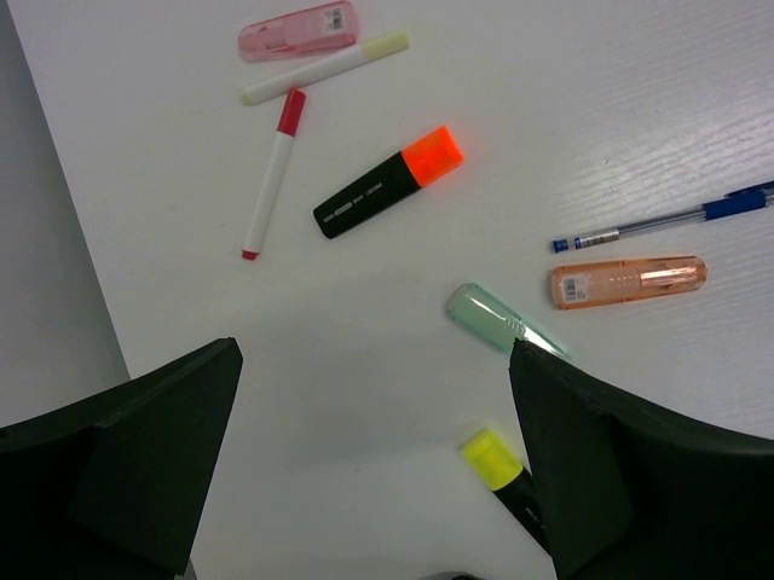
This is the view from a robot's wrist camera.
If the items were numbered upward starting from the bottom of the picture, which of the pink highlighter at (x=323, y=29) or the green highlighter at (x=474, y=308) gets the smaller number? the green highlighter
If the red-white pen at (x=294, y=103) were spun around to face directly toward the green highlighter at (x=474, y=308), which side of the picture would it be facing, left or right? right
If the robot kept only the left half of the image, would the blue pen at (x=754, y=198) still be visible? no
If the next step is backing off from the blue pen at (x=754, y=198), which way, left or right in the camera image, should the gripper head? left
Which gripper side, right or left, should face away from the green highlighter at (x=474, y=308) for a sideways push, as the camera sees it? left
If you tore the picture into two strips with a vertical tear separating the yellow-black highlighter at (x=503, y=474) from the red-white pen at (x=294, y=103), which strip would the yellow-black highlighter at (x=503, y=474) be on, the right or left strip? right
